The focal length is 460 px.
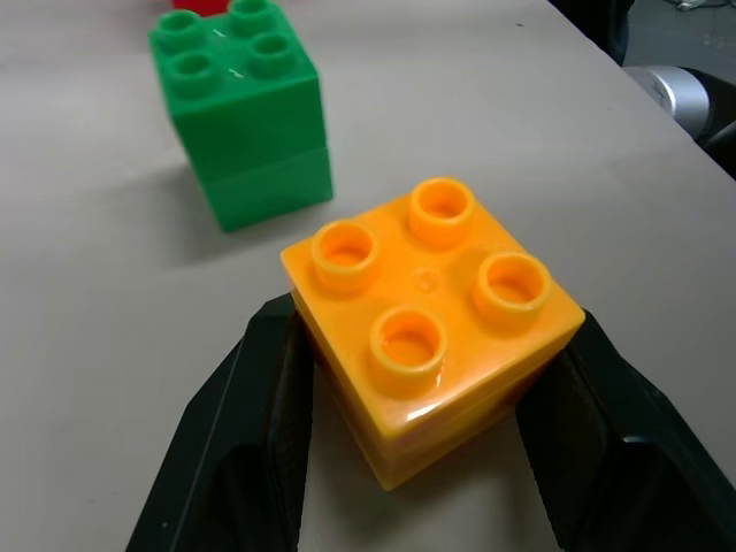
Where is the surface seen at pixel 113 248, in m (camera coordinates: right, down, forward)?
(-0.063, -0.007, 0.112)

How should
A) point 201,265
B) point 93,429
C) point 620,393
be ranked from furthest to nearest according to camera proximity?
point 201,265
point 93,429
point 620,393

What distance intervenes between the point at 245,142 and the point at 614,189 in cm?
9.7

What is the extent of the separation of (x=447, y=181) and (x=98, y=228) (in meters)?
0.091

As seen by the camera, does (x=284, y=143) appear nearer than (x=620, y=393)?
No

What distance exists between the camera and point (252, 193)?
0.352ft

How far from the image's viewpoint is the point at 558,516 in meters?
0.073

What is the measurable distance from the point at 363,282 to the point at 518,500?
0.158 feet

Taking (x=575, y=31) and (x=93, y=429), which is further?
(x=575, y=31)

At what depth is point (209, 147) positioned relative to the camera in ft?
0.307

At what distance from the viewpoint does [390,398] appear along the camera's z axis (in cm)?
6.4

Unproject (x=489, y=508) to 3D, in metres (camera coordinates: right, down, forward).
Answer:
(0.021, 0.041, 0.079)

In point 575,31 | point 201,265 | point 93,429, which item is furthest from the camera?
point 575,31

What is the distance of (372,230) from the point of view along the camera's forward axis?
3.08 inches

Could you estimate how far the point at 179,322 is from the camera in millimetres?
100

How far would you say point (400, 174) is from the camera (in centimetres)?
12.4

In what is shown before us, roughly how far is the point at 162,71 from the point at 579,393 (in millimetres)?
97

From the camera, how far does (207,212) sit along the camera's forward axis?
0.118m

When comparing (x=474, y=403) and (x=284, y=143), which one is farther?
(x=284, y=143)

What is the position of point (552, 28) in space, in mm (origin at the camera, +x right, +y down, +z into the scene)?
(68, -93, 167)

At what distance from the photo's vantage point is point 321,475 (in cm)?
8.2

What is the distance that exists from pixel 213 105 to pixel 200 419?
5.9 cm
